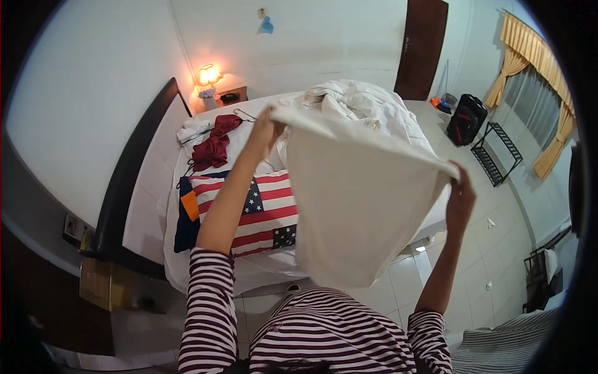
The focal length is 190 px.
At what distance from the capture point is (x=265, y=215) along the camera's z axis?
721 millimetres

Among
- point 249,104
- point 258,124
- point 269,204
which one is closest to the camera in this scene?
point 258,124

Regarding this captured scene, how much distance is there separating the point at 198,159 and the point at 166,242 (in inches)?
24.05

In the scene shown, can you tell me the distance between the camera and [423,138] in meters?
1.051

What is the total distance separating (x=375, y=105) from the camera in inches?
44.52

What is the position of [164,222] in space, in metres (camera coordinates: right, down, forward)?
(-0.813, 0.216, 1.009)

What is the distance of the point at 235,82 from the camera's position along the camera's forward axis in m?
2.080

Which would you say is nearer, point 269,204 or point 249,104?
point 269,204

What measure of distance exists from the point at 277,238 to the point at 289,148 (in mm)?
404

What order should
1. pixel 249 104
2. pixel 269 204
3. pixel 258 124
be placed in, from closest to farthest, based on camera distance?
pixel 258 124
pixel 269 204
pixel 249 104

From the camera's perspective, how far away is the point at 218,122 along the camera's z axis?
1349 millimetres

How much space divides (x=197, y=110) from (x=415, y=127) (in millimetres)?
2148

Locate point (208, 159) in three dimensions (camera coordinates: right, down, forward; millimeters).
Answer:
(-560, -195, 1203)

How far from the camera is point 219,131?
4.346ft

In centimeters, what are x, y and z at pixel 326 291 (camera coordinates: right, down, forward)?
(8.0, 23.8, 39.1)

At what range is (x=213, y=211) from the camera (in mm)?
335

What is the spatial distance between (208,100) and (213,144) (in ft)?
3.149

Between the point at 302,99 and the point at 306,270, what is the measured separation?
51.66 inches

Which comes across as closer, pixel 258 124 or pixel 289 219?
pixel 258 124

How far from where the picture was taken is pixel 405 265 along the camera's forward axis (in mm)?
1219

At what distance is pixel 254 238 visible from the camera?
28.85 inches

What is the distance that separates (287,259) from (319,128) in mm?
667
